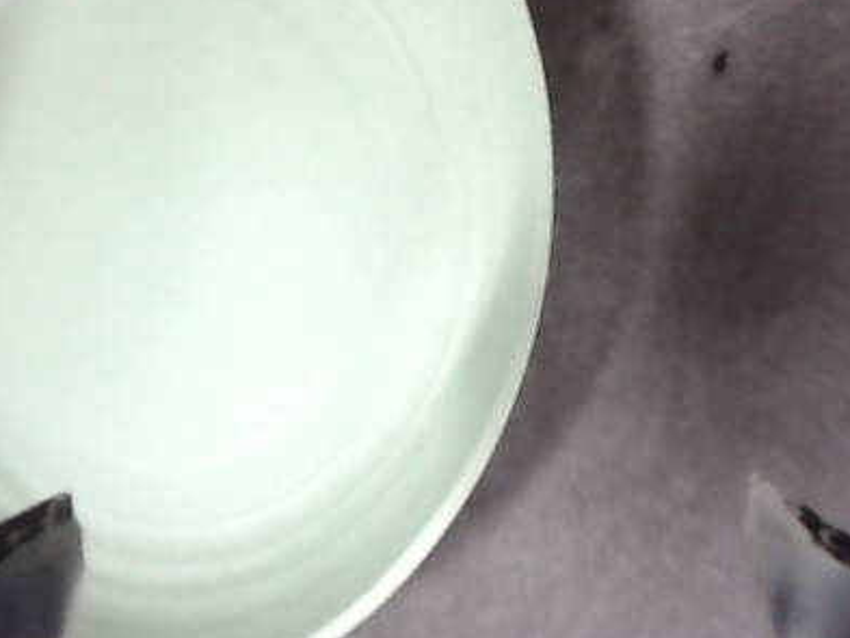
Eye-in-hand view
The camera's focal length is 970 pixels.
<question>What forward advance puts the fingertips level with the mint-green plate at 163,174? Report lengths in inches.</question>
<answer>4.2 inches</answer>
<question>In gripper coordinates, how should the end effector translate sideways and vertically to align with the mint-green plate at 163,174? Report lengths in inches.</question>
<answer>left: 2.3 inches; up: 1.0 inches</answer>
